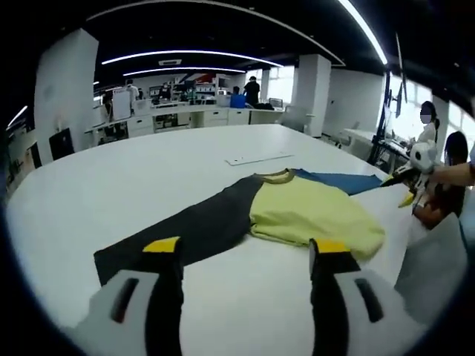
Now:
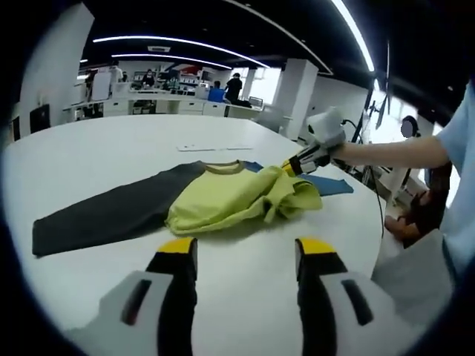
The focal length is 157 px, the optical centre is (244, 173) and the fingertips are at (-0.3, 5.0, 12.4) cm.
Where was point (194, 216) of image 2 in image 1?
[271, 225]
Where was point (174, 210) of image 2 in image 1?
[254, 222]
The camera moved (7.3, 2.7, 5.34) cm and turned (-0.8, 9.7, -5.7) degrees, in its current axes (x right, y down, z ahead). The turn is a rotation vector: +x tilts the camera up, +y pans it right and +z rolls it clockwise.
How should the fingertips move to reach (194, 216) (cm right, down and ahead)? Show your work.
Match in image 1: (271, 225)
Lens distortion: too large to triangulate
Depth by eye ≈ 23.1 cm
Right of the camera ≈ -8.0 cm
Down from the camera ≈ 6.8 cm
From the fingertips = (right, down, depth) - fingertips = (-8.0, 6.8, 23.1) - (-0.3, 5.0, 12.4) = (-7.7, 1.8, 10.7) cm
Between the fingers? no
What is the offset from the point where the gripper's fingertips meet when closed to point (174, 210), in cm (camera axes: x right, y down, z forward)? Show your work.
Match in image 1: (254, 222)
Lens distortion: too large to triangulate
Depth by eye ≈ 22.5 cm
Right of the camera ≈ -11.1 cm
Down from the camera ≈ 5.7 cm
From the fingertips = (right, down, depth) - fingertips = (-11.1, 5.7, 22.5) - (-0.3, 5.0, 12.4) = (-10.8, 0.7, 10.1) cm
Between the fingers? no
